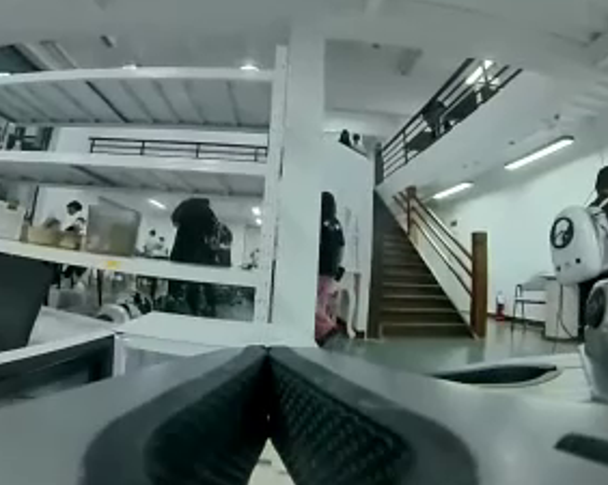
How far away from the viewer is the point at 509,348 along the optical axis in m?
3.116

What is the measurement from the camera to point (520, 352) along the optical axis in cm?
293.7

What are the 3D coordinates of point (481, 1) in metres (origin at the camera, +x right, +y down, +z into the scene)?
(1.287, -1.603, 1.757)

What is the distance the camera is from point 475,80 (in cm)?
392.6

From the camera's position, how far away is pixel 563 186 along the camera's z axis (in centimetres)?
366.5

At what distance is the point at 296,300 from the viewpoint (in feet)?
5.244

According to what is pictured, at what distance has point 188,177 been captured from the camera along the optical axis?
1.427 m

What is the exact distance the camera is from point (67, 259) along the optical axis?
1096 mm

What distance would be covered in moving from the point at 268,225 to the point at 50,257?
0.897 metres

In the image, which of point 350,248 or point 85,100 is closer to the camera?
point 85,100

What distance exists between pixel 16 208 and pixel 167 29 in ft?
5.055

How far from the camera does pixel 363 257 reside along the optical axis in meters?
3.697

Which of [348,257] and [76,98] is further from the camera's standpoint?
[348,257]

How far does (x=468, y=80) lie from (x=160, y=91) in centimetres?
451.6

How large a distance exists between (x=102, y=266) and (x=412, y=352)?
281.0 cm

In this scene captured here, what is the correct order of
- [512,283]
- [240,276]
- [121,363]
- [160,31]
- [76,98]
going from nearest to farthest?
[121,363] → [240,276] → [76,98] → [160,31] → [512,283]

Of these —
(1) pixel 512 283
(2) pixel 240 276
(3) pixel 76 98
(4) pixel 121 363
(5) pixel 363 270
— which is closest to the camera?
(4) pixel 121 363

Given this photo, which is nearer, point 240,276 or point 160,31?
point 240,276

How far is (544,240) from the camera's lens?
3947 mm

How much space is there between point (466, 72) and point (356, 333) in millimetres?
3930

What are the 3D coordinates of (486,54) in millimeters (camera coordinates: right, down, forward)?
(1357, -1298, 1981)

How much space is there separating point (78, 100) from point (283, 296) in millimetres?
1517

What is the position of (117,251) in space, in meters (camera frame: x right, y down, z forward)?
(-0.907, 0.063, 1.445)
